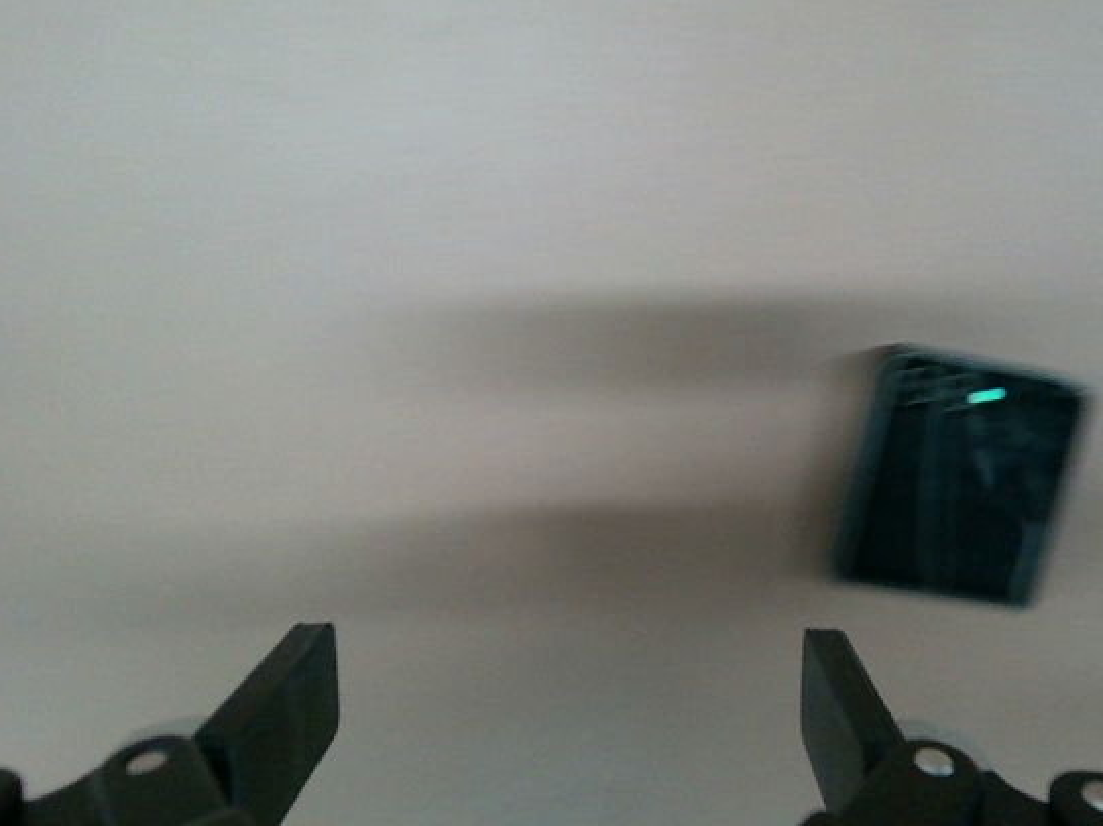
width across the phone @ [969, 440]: 2.7 in
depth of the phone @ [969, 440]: 10.0 in
